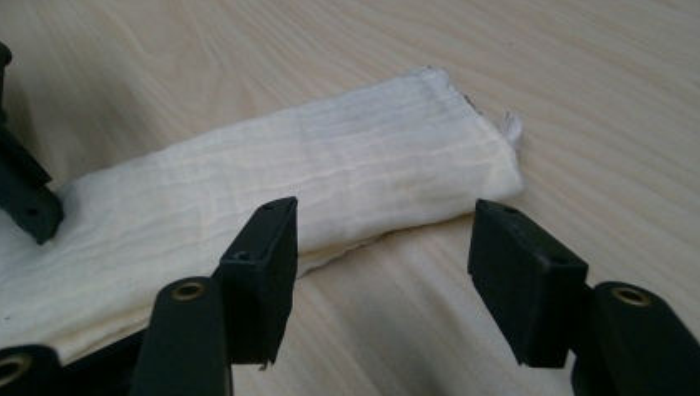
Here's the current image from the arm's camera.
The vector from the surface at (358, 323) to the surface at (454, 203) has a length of two inches.
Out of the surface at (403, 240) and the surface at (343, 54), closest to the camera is the surface at (403, 240).
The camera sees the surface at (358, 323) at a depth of five inches.
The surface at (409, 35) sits eight inches from the camera.
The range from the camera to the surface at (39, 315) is five inches.
